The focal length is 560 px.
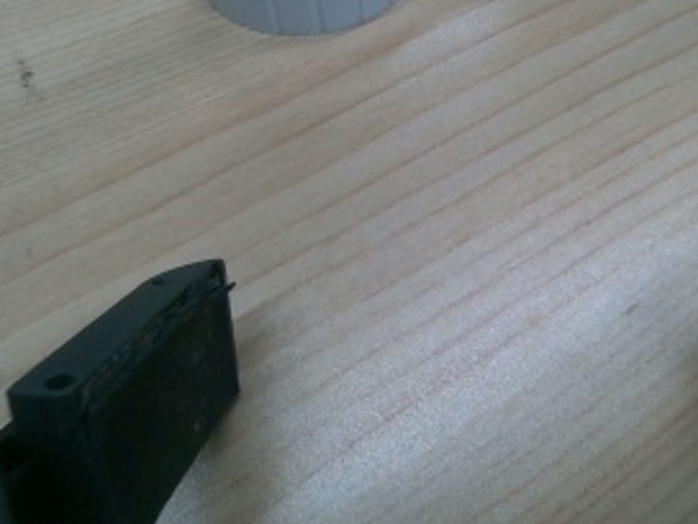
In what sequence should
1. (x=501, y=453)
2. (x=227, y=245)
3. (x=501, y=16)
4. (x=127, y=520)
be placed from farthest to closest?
(x=501, y=16), (x=227, y=245), (x=501, y=453), (x=127, y=520)

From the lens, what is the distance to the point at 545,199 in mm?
112

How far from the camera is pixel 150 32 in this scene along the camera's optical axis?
0.480 ft

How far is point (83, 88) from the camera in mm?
140

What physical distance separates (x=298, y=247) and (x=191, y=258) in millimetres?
21

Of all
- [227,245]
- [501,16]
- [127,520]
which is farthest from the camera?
[501,16]

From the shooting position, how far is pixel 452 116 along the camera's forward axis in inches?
4.90

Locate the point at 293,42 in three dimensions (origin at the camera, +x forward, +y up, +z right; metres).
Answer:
(0.140, 0.054, -0.013)

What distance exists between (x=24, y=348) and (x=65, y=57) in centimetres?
7.5

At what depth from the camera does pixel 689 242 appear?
0.104 meters

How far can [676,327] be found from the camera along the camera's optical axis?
0.317ft

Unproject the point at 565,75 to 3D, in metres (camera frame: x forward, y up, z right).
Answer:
(0.126, 0.044, 0.052)

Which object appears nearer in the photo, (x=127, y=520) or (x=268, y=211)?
(x=127, y=520)

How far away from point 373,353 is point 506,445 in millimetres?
28

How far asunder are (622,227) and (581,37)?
55mm

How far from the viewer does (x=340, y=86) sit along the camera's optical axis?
5.20 inches

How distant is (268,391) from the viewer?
4.00 inches

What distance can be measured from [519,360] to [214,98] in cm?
9.1

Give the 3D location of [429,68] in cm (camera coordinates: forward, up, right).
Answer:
(13.2, 4.7, 2.0)

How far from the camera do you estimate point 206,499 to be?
95 mm

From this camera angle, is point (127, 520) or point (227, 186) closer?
point (127, 520)

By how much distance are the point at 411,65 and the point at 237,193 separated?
5.2cm

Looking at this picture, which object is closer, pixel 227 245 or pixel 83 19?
pixel 227 245
